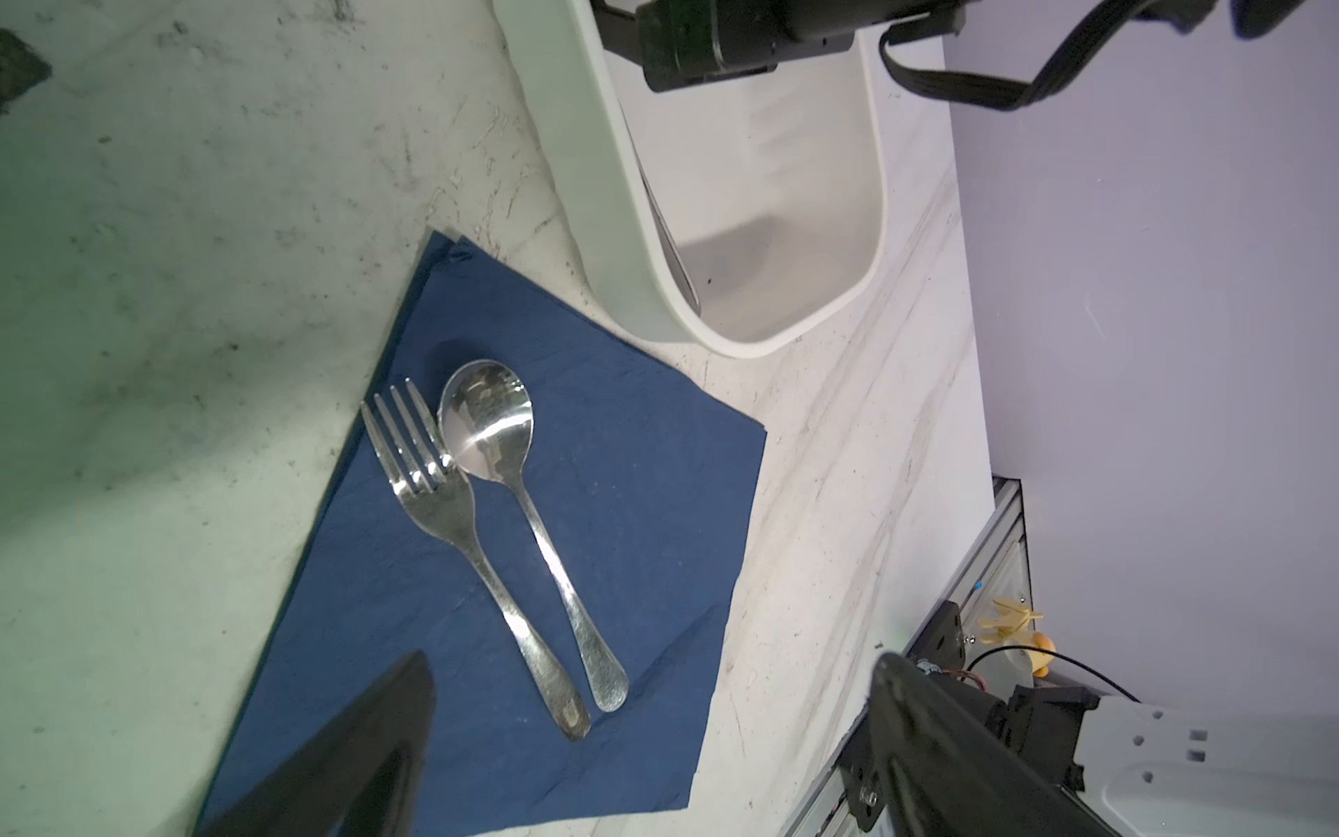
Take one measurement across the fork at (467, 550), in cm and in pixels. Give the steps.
Actual size ≈ 16.1 cm
Opposite edges: (381, 396), (573, 740)
Size in the image = √((573 − 381)² + (740 − 396)²) = 394 px
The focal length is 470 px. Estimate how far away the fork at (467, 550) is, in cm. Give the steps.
Distance = focal length × actual size ÷ size in the image = 470 × 16.1 ÷ 394 = 19.2 cm
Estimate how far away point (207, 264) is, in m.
0.138
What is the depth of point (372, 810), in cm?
8.1
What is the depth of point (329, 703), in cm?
15.7
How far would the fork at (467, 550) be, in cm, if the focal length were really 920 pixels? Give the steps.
Distance = focal length × actual size ÷ size in the image = 920 × 16.1 ÷ 394 = 37.6 cm
